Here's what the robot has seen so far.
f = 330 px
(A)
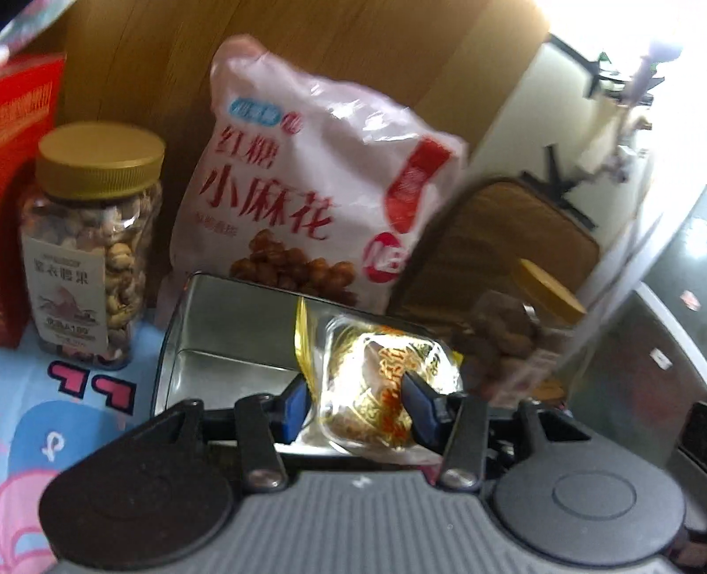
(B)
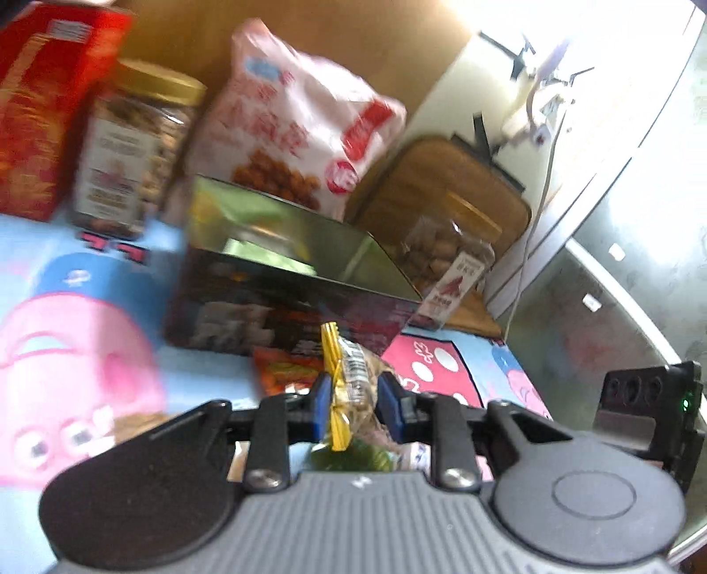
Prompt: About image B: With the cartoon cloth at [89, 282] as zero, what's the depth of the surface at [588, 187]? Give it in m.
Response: 0.367

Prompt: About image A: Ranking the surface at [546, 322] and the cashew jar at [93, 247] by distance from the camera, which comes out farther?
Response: surface at [546, 322]

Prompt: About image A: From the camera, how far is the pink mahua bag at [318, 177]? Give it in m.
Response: 0.216

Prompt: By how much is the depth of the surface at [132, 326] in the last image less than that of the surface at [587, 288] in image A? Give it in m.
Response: 0.338

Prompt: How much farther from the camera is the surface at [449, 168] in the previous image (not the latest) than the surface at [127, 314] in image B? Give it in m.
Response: 0.091

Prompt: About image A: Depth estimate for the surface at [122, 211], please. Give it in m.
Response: 0.145

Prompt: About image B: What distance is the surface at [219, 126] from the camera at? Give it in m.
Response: 0.276

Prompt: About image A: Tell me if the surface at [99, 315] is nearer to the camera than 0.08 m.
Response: no

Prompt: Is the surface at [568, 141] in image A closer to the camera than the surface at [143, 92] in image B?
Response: no

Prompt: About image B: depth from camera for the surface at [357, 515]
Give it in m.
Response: 0.048

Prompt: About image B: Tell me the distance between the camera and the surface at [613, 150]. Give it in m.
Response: 0.505

